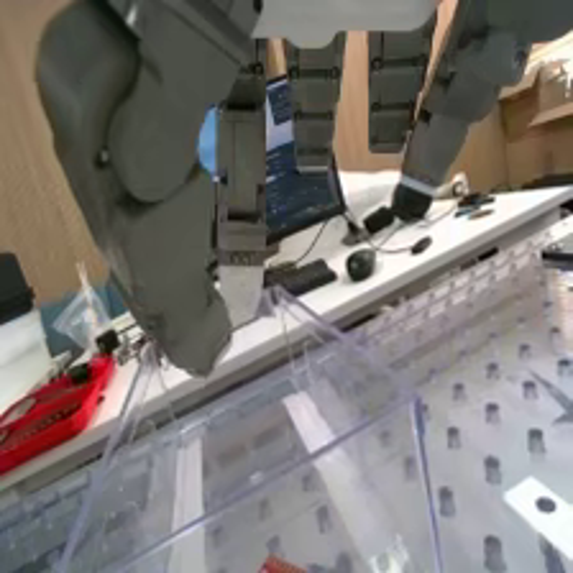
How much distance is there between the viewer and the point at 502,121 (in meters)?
3.121

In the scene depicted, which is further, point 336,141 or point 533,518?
point 336,141

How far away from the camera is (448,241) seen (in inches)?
29.01

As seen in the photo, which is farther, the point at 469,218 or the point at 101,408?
the point at 469,218

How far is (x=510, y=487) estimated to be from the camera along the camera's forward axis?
14.4cm

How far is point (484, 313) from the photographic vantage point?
276mm

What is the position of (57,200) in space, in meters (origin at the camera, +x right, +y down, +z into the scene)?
(-1.589, -0.437, 2.376)

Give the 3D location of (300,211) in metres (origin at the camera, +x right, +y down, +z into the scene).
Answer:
(0.029, -0.157, 0.983)

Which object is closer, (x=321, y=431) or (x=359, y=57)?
(x=321, y=431)

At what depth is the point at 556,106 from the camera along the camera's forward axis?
109.20 inches

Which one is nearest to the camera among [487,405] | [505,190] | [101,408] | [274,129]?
[487,405]

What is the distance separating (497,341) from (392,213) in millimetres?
842

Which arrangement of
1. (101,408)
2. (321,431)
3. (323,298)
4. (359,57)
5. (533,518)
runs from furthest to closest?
(359,57) → (323,298) → (101,408) → (321,431) → (533,518)

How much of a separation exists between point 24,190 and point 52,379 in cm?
178.3

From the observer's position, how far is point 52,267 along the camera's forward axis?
94.42 inches

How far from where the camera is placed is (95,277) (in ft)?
8.103

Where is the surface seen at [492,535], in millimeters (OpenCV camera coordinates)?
(76, 71, 131)

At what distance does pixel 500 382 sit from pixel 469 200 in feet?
2.856

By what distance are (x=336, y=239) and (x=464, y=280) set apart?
0.840 metres

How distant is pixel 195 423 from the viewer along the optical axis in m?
0.281

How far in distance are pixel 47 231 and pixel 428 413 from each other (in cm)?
280.3

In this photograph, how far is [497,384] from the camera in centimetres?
20.0

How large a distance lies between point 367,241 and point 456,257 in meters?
0.335
